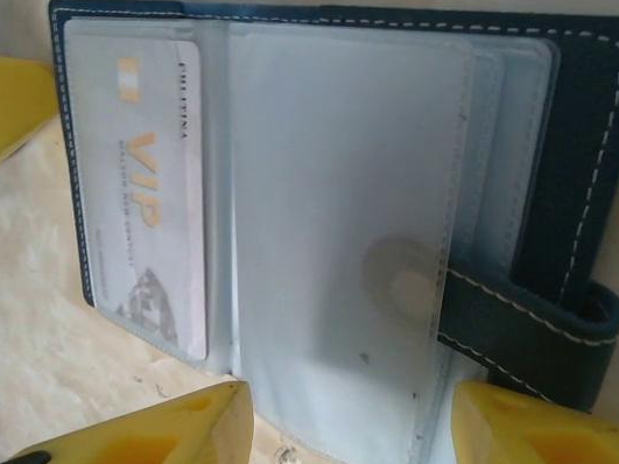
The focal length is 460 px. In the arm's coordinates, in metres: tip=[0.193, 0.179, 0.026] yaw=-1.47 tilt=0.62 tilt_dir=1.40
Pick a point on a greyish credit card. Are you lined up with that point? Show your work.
Greyish credit card: at (138, 111)
Going straight down, the gripper lands at: (375, 381)
Gap right in the image: about -0.073 m
Gap up in the image: about 0.057 m
Image right, in the arm's axes = (cos(yaw), sin(yaw)) = (cos(-1.47), sin(-1.47)) = (0.101, -0.995)
Image up, in the arm's axes = (-sin(yaw), cos(yaw)) = (0.995, 0.101)
Move = gap right * image right + gap up * image up = -0.073 * (0.101, -0.995) + 0.057 * (0.995, 0.101) = (0.049, 0.078) m
Goal = tip + move = (0.193, 0.179) + (0.049, 0.078) = (0.242, 0.257) m
Distance to move = sqrt(0.049^2 + 0.078^2) = 0.092 m
Lined up (within 0.02 m)? 0.092 >= 0.02, so no
